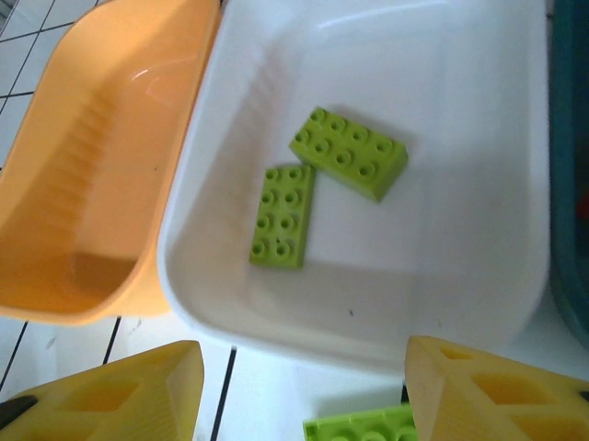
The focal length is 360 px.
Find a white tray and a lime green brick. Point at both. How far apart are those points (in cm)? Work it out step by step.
White tray: at (446, 259), depth ≈ 18.4 cm
Lime green brick: at (356, 155), depth ≈ 20.2 cm
Difference across the image ≈ 7.1 cm
Depth difference = 20.2 - 18.4 = 1.8 cm
Total distance = √(difference across the image² + depth difference²) = √(7.1² + 1.8²) = 7.3 cm
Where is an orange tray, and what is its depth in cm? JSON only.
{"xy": [86, 178], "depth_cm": 31.0}
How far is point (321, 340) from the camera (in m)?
0.195
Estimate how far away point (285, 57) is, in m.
0.263
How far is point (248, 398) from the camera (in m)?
0.204
